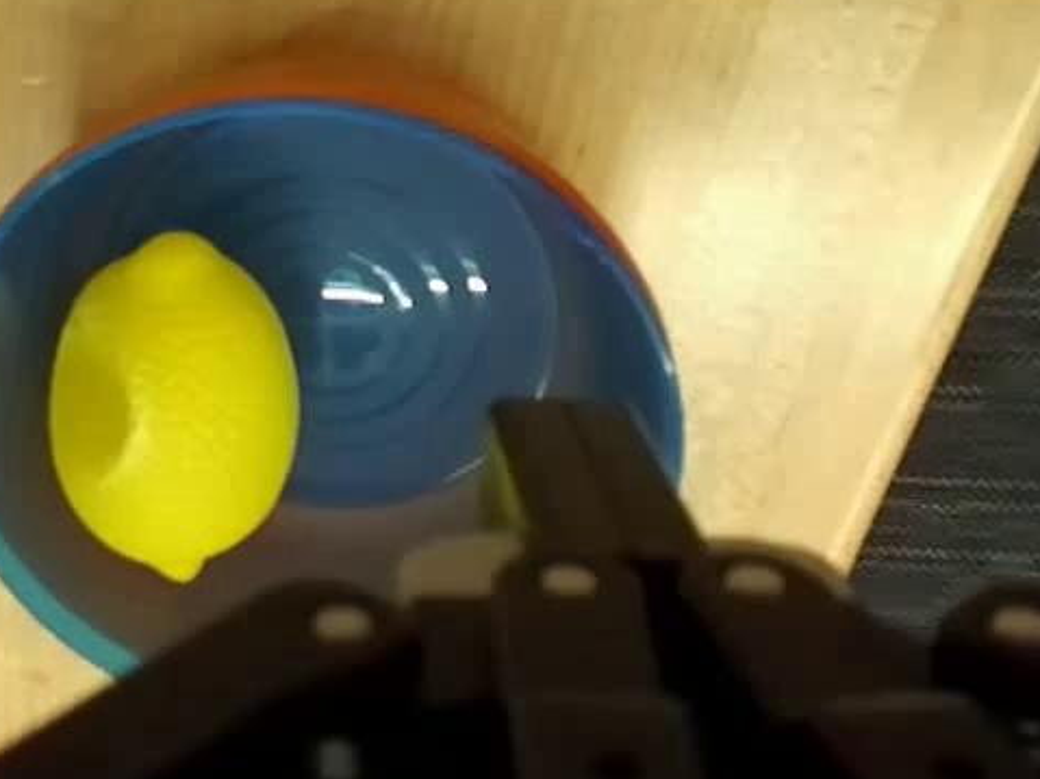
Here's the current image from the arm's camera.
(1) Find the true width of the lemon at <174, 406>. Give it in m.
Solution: 0.047 m
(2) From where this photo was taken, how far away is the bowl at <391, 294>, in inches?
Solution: Somewhere near 11.4 in.
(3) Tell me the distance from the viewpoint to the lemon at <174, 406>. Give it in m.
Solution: Estimated at 0.259 m.
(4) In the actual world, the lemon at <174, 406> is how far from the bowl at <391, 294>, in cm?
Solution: Straight line: 5.1 cm.
